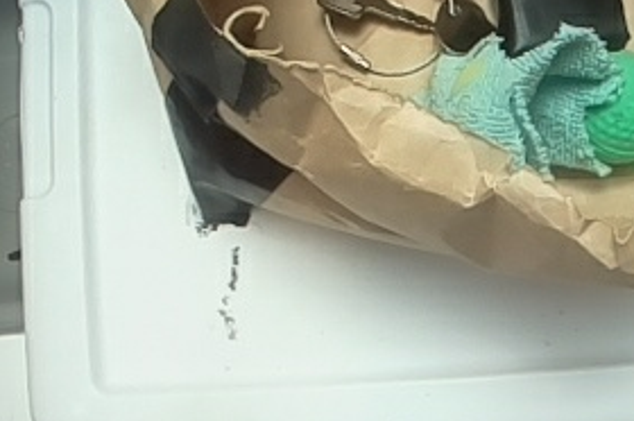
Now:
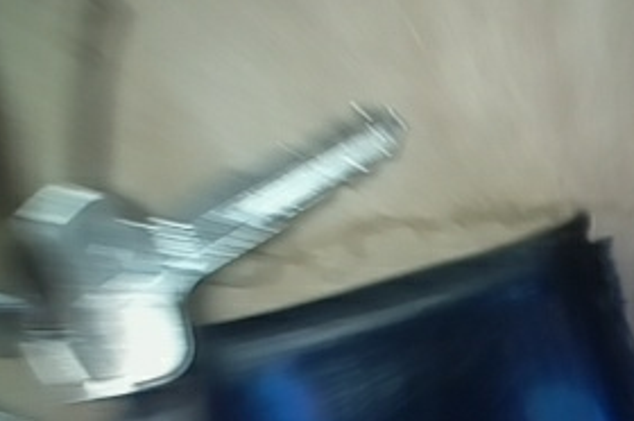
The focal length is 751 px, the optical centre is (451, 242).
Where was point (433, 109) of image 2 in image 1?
out of view
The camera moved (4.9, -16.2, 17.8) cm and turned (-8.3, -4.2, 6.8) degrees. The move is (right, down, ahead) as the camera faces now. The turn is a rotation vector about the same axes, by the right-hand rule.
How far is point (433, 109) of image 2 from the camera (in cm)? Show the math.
Match in image 1: out of view, so can't triangulate
Depth ≈ 10.2 cm
